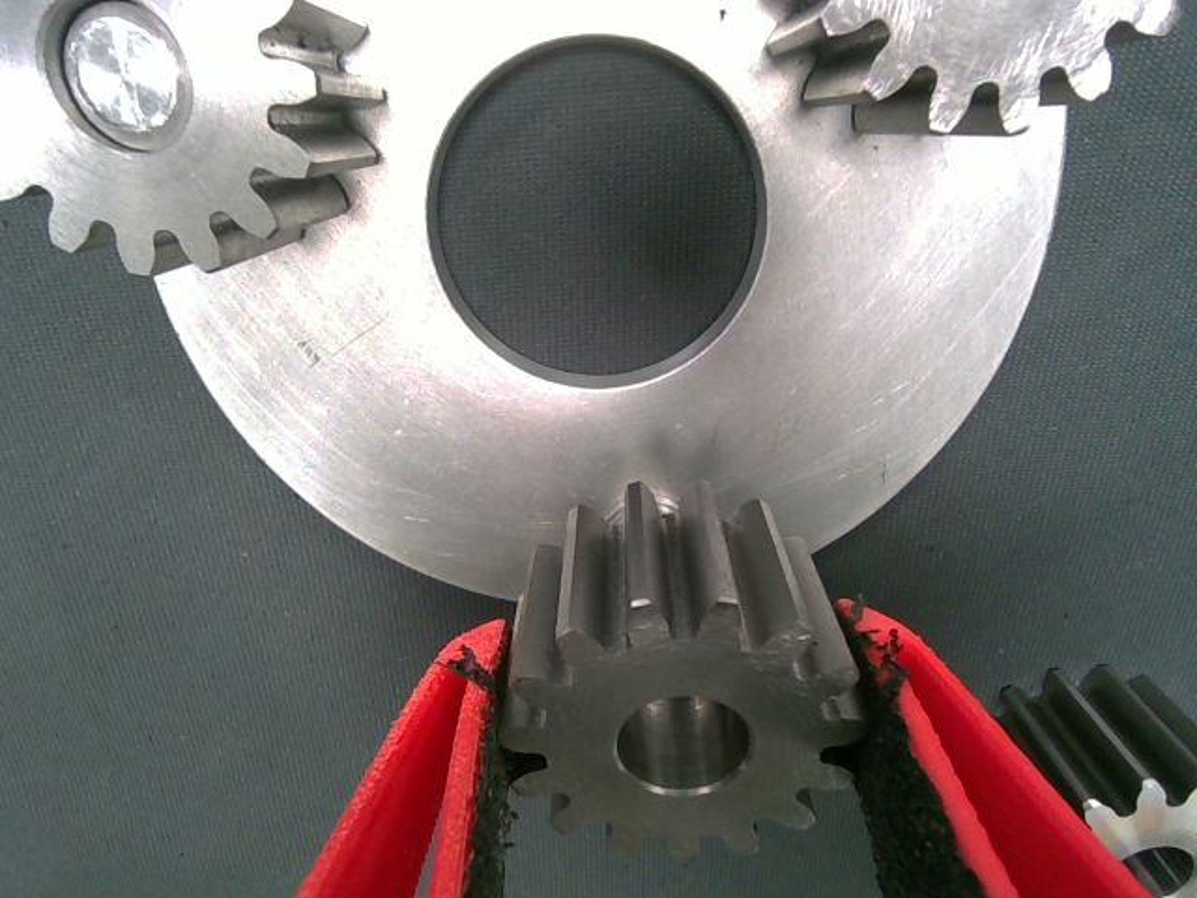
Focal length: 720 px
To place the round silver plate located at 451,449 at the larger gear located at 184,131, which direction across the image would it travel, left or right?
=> Left
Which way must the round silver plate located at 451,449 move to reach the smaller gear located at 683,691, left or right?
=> Right
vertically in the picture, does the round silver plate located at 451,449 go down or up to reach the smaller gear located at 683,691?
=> Down
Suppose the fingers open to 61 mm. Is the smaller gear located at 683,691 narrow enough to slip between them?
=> Yep
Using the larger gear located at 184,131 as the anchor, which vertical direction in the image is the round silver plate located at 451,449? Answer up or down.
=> Down
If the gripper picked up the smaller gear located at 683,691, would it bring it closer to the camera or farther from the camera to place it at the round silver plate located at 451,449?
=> Farther
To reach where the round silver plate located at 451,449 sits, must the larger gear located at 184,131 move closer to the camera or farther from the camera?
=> Farther
